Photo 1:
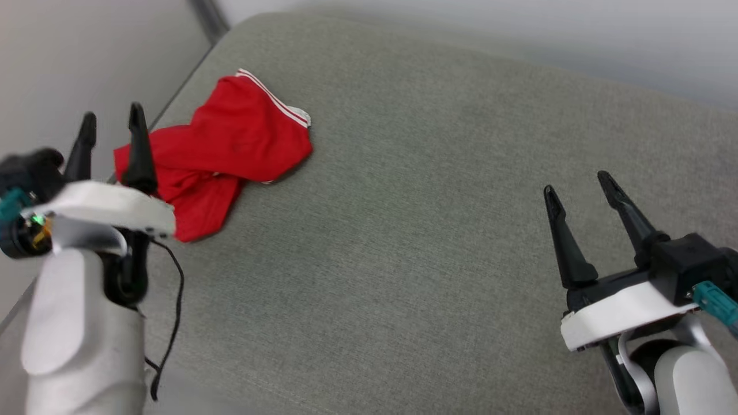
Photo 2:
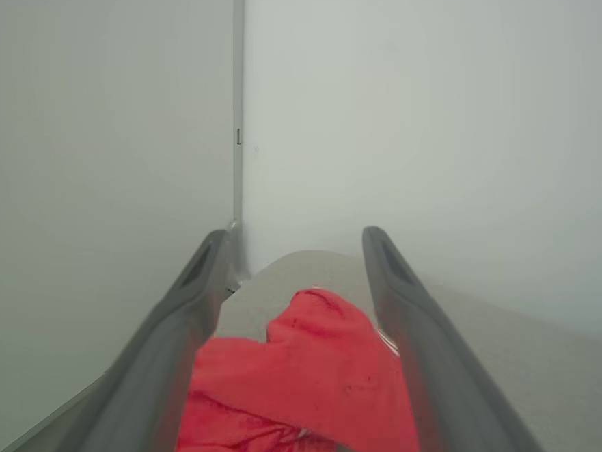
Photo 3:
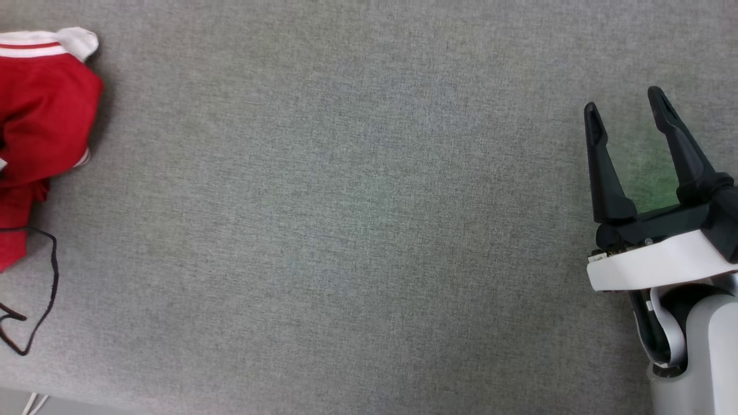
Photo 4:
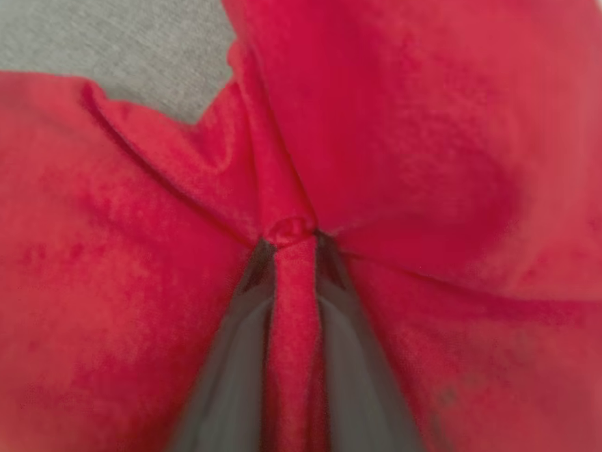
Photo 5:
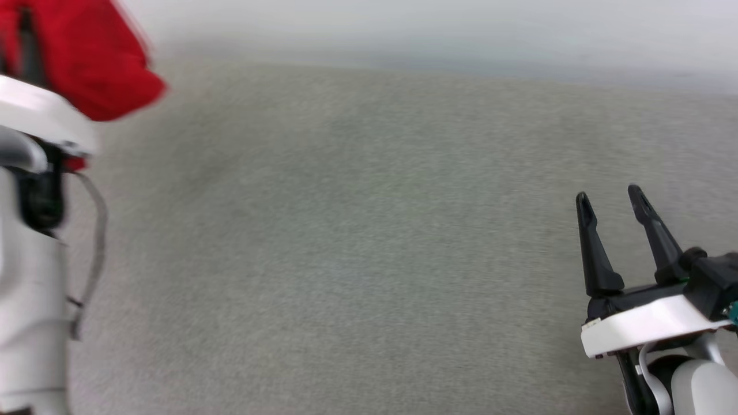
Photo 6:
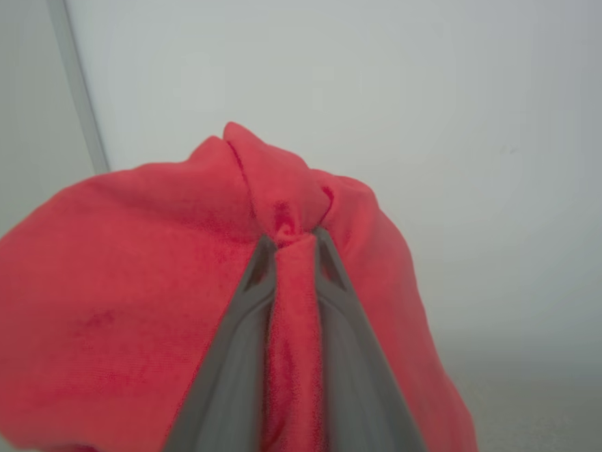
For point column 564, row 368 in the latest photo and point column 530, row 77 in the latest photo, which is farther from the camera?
Point column 564, row 368 in the latest photo
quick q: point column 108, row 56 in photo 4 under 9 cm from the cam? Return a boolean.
False
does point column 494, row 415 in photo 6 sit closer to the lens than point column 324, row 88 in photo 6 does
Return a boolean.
True
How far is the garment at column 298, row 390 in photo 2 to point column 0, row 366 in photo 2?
~46.5 cm
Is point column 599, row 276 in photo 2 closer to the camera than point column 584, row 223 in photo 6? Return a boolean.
False
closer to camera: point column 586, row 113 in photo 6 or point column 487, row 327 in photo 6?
Point column 586, row 113 in photo 6
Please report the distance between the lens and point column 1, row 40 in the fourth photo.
~12.3 cm
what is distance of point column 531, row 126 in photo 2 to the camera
~49.8 cm
